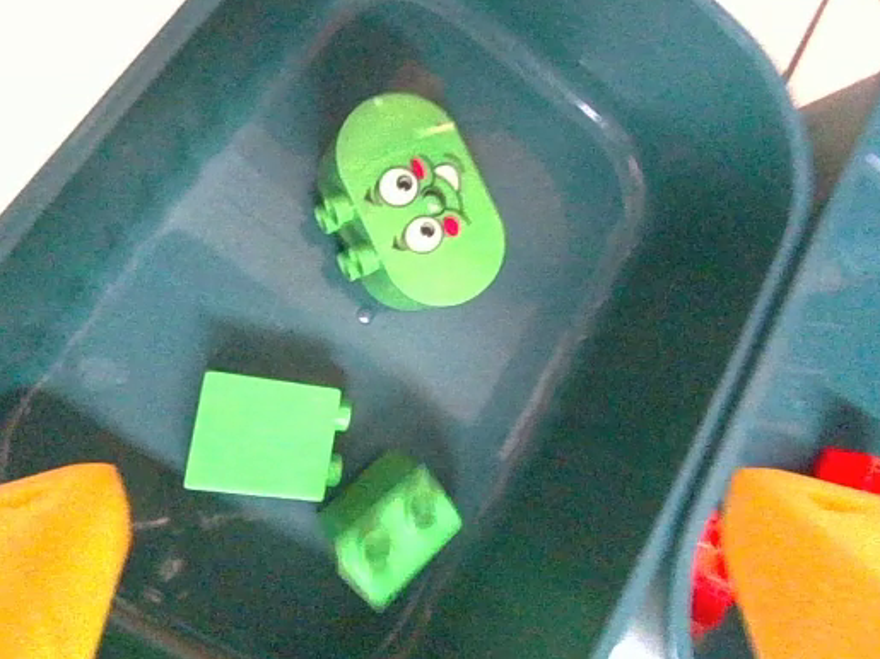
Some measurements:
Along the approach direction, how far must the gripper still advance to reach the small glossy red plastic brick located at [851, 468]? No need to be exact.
roughly 12 centimeters

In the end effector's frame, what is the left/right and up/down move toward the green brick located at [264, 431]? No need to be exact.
left by 4 centimeters / down by 5 centimeters

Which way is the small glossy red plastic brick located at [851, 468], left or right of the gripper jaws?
right

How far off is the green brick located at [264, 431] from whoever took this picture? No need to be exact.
roughly 19 centimeters

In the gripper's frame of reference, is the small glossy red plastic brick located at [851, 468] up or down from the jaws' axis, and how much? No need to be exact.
down by 11 centimeters

